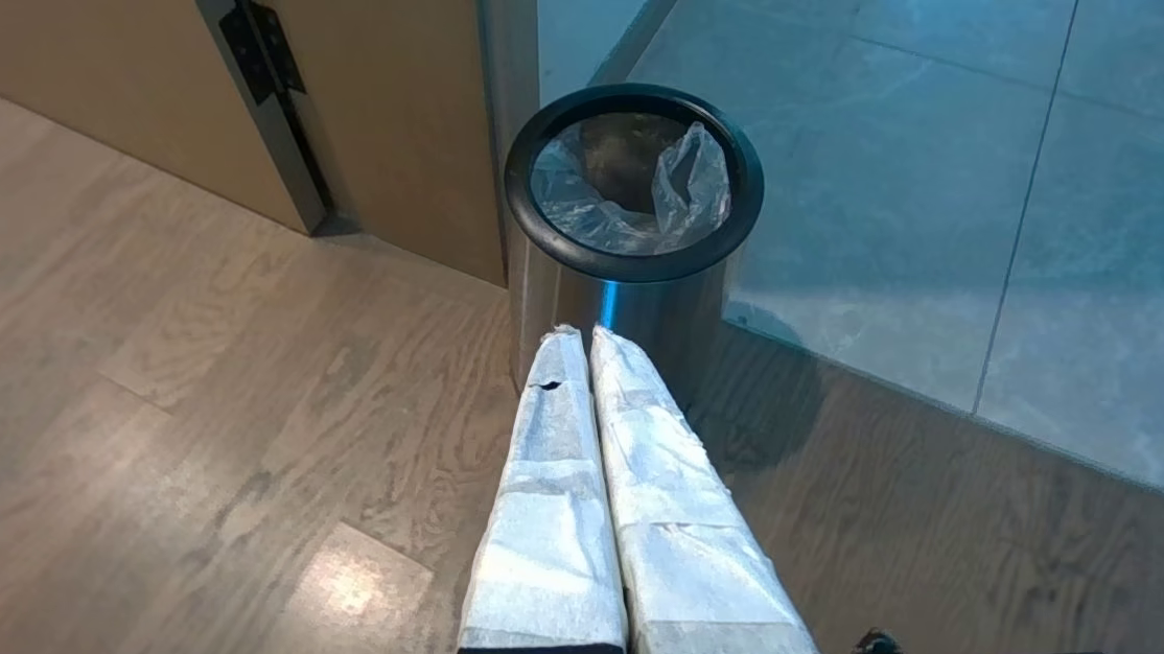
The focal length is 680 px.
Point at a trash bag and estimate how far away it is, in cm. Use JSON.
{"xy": [648, 228], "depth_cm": 55.7}
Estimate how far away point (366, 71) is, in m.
0.68
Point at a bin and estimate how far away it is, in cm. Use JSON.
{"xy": [583, 285], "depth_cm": 52.4}
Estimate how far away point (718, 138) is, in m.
0.56
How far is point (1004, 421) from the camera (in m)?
0.78
